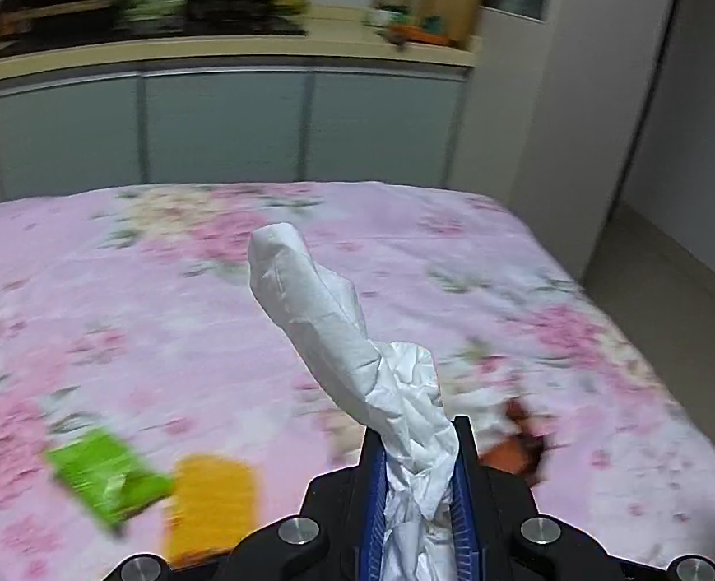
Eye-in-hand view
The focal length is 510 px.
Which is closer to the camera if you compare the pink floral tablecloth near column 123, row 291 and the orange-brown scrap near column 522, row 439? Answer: It looks like the orange-brown scrap is nearer.
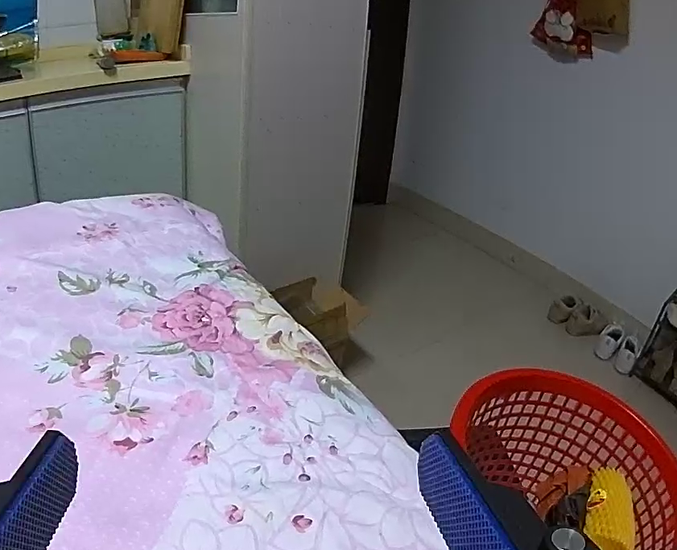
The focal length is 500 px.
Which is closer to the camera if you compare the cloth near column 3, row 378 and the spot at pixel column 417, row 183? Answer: It looks like the cloth near column 3, row 378 is nearer.
